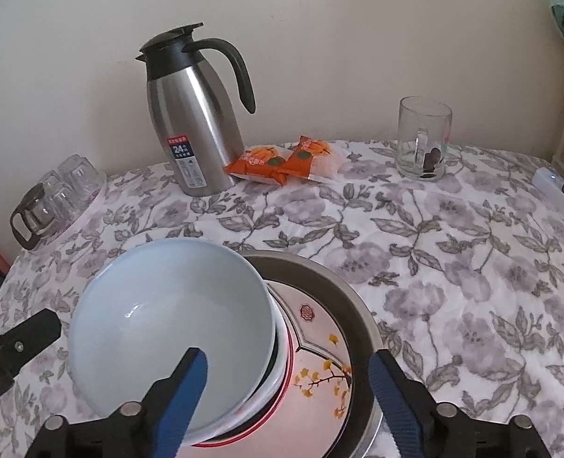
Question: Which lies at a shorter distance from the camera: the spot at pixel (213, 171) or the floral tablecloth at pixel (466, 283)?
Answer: The floral tablecloth at pixel (466, 283)

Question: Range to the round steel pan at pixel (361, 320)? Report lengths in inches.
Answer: 7.9 inches

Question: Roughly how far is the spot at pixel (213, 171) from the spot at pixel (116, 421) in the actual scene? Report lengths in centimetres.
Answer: 40.6 centimetres

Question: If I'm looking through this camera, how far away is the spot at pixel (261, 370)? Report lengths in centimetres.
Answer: 11.0 centimetres

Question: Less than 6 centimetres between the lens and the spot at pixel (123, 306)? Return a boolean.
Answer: False

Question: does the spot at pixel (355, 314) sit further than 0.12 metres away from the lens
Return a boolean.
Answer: True

